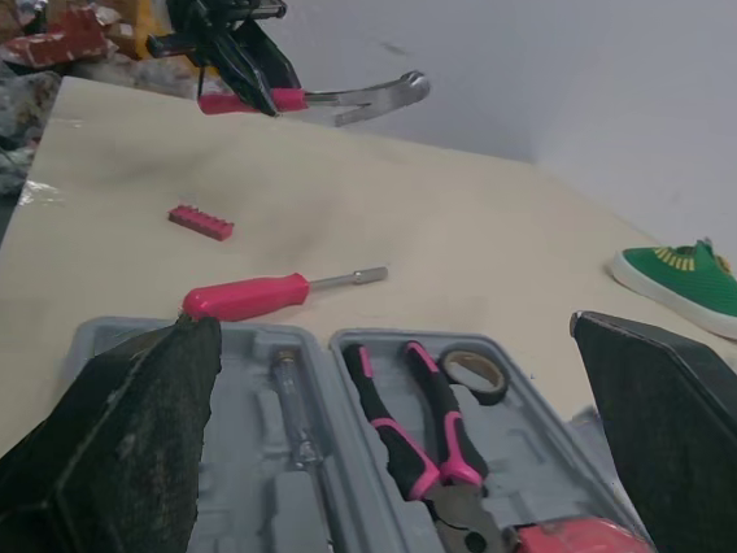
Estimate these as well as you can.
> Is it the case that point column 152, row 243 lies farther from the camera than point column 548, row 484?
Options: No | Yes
Yes
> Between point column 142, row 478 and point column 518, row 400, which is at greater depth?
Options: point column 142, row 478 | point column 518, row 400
point column 518, row 400
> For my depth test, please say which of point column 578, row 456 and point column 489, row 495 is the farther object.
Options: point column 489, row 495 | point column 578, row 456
point column 578, row 456
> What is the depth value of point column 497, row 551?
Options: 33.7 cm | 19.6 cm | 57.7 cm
19.6 cm
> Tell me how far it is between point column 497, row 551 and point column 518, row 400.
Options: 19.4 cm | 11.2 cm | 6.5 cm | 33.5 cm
11.2 cm
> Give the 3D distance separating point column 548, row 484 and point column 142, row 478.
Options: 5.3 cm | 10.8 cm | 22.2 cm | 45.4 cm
22.2 cm
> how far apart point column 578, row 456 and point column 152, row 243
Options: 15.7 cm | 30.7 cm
30.7 cm
